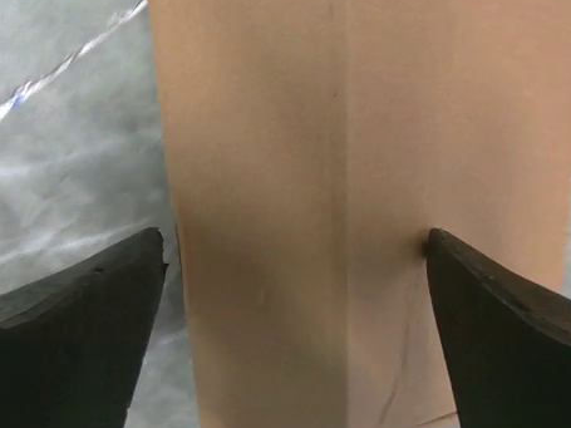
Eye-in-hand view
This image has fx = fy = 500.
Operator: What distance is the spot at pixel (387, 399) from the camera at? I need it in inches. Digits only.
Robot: 6.6
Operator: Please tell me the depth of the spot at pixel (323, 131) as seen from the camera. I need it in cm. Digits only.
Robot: 12.9
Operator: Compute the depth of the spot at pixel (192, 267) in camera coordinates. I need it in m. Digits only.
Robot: 0.151
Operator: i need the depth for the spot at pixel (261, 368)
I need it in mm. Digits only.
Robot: 159
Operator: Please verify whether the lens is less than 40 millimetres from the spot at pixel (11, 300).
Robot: no
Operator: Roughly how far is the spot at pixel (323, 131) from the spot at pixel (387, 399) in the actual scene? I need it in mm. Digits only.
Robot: 96
